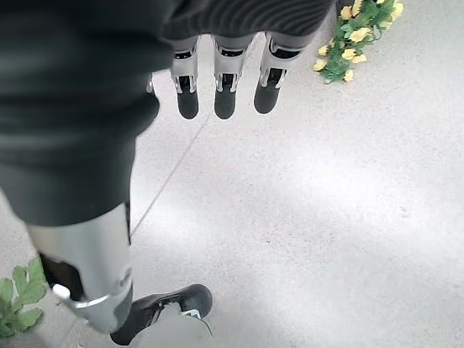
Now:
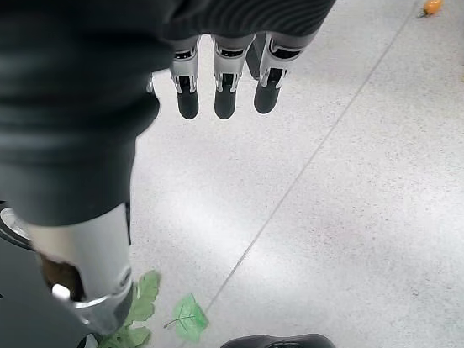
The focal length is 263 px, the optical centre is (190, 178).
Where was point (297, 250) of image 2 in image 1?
[183, 216]
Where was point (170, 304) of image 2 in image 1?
hidden
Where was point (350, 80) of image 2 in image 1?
hidden
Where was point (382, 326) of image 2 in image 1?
[244, 269]
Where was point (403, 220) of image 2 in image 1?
[262, 184]
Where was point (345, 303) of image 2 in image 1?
[219, 255]
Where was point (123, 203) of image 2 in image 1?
on the gripper
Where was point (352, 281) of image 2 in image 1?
[224, 236]
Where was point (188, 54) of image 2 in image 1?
on the gripper
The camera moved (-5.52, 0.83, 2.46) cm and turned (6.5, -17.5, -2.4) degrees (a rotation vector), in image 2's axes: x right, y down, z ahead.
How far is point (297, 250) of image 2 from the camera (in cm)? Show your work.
Same point in image 1: (183, 216)
Lens distortion: small
With the camera's turn undone = (183, 216) rotated by (-6.5, 17.5, 2.4) degrees = (264, 251)
Shift in x = 264 - 297 = -33 px
Pixels from centre = 264 - 190 = 74 px
Depth = (focal length * move right - pixels from centre * move ahead) / shift = (263 * (-5.52) - 74 * 2.46) / (-33) = (-1451.76 - 182.04) / (-33) = -1633.8 / (-33) = 49.5 cm
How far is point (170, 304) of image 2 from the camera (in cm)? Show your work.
Same point in image 1: hidden, so can't triangulate
Depth ≈ 54.0 cm
